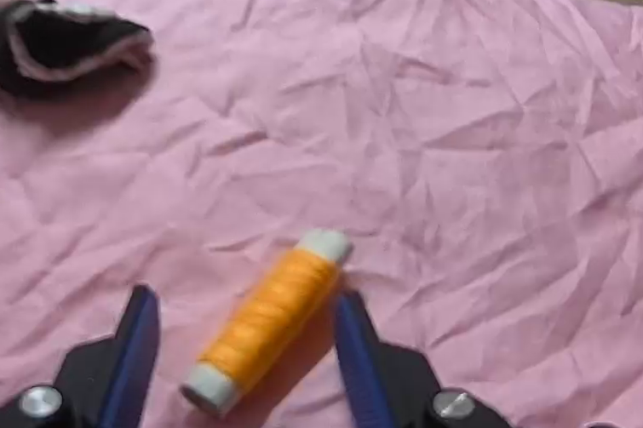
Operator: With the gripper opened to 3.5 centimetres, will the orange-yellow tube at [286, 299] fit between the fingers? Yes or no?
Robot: yes
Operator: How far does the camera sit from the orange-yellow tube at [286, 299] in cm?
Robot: 12.5 centimetres
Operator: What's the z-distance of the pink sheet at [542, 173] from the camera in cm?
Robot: 15.3 centimetres
